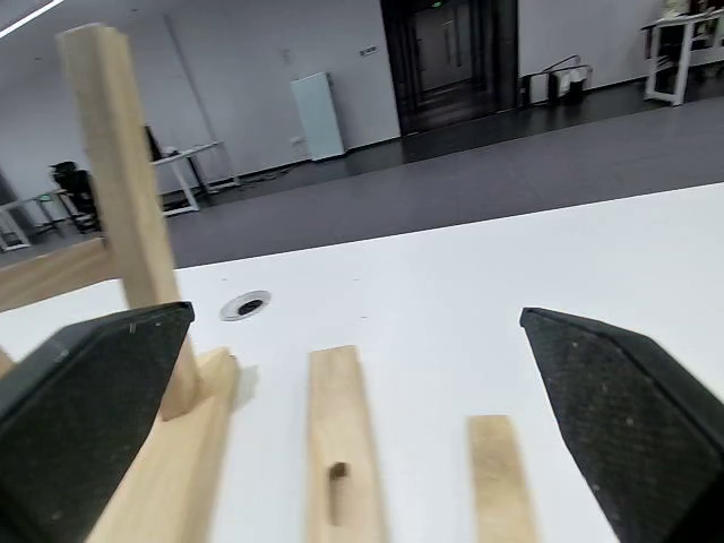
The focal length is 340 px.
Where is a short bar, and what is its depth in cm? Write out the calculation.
Location: (505, 476)
Edges: (471, 483), (525, 477)
Span in the image = √((525 − 471)² + (483 − 477)²) = 54 px
Actual span ≈ 2.4 cm
Depth = focal length × actual span ÷ span in the image = 340 × 2.4 ÷ 54 = 15.1 cm
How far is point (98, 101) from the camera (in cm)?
15.6
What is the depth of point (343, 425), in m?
0.195
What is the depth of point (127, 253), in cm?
18.2
